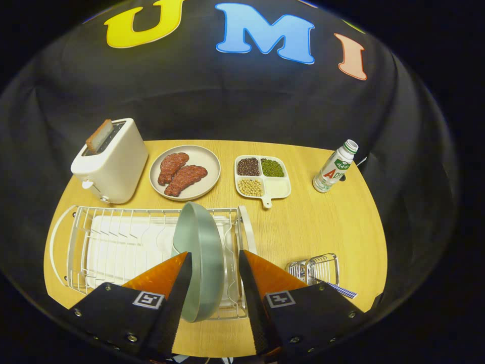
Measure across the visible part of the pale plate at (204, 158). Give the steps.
Real size: about 19.6 cm
Opposite edges: (149, 173), (220, 173)
Size in pixels = 220 - 149 = 71 px
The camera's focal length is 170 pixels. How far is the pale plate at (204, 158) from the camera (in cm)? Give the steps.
Distance = focal length * real size / size in pixels = 170 * 19.6 / 71 = 46.9 cm
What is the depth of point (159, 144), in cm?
53.5
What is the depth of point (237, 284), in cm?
26.9
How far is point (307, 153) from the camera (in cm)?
51.5
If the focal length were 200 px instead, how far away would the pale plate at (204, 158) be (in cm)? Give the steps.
Distance = focal length * real size / size in pixels = 200 * 19.6 / 71 = 55.2 cm
